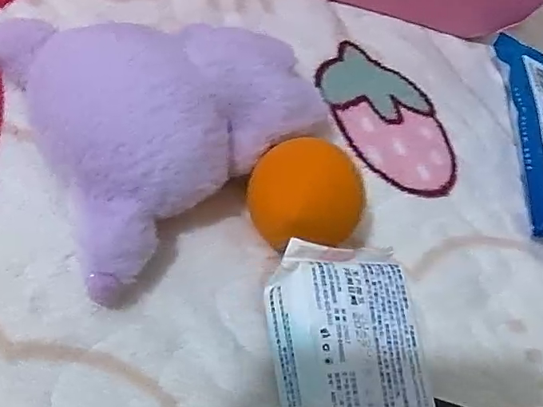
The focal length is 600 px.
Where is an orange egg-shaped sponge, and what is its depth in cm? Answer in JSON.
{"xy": [303, 189], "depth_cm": 18.5}
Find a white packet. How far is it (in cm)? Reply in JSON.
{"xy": [338, 308], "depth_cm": 16.9}
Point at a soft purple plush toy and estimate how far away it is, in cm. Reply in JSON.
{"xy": [143, 116], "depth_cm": 16.5}
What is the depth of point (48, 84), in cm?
16.3
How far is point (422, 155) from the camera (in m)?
0.261
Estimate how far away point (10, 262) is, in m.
0.160
